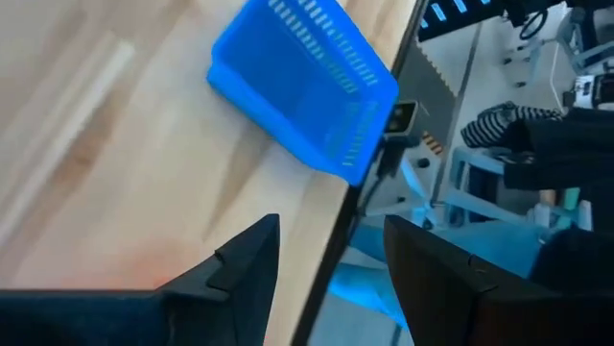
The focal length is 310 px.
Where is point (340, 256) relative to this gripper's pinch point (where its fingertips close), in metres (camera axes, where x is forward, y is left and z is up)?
(0.233, -0.024, -0.069)

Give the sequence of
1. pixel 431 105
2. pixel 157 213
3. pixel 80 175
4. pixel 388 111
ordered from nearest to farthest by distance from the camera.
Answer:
pixel 80 175, pixel 157 213, pixel 388 111, pixel 431 105

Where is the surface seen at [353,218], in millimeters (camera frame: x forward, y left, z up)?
(351, -50, -48)

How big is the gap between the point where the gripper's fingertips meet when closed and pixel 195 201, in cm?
16.6

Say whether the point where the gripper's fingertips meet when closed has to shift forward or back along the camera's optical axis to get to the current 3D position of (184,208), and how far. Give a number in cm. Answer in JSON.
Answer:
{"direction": "forward", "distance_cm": 12.9}

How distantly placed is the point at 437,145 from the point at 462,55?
0.765 meters

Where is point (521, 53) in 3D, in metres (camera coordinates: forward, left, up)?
(2.972, -2.052, 1.184)

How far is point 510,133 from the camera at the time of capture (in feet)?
3.995

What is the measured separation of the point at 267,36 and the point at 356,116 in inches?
4.39

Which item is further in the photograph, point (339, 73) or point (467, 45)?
point (467, 45)

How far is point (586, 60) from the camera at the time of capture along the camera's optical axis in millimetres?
2717

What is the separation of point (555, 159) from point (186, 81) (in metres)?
1.181

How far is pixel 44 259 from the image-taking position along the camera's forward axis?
18.7 centimetres

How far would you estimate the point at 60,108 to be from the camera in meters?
0.190

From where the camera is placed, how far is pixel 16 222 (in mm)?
179

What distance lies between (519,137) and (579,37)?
2247 mm

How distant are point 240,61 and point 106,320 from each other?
253mm

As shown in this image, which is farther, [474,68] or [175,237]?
[474,68]

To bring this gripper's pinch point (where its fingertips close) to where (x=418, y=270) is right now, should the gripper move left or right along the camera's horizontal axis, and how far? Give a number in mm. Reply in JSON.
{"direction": "right", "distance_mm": 18}

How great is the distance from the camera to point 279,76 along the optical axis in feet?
0.922

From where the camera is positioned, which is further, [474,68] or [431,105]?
[474,68]

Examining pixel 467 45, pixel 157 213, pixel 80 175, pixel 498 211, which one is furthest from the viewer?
pixel 467 45

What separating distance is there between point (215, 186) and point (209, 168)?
0.016m

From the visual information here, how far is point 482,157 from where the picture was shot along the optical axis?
1185 millimetres

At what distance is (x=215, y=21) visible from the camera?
0.248 m

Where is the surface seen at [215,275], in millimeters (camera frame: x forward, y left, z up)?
(63, 19, -20)

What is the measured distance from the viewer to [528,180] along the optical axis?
1040 millimetres
